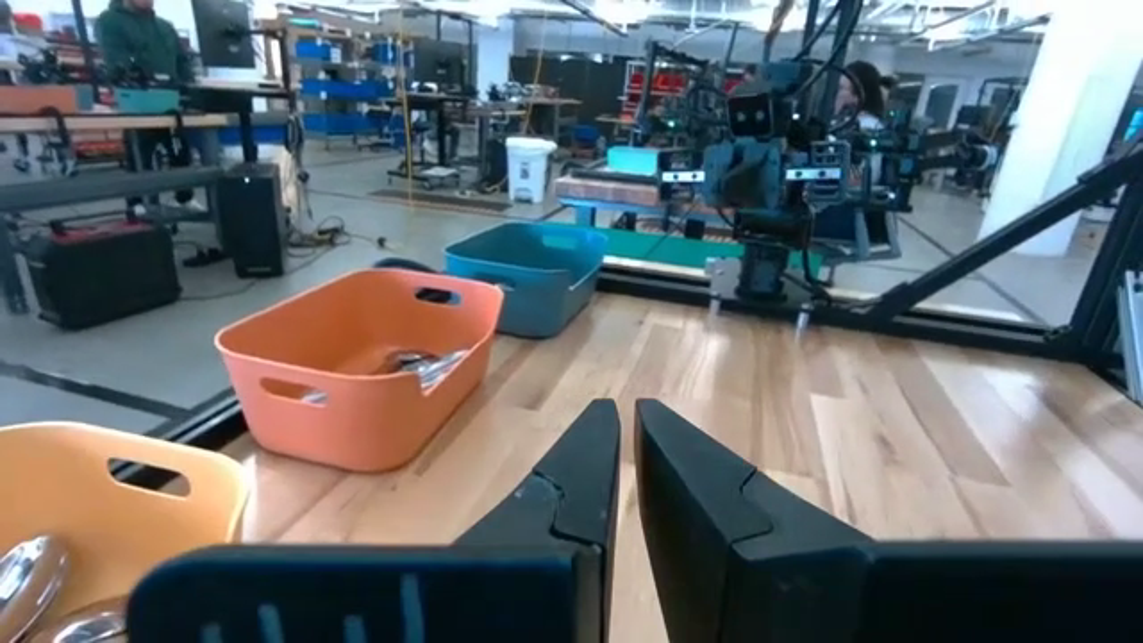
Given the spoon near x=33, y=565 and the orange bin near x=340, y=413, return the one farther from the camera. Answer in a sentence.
That's the orange bin.
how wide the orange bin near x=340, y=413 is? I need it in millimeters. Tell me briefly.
About 204 millimeters, judging by the image.
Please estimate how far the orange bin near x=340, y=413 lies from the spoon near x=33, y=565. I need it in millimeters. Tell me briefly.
147 millimeters
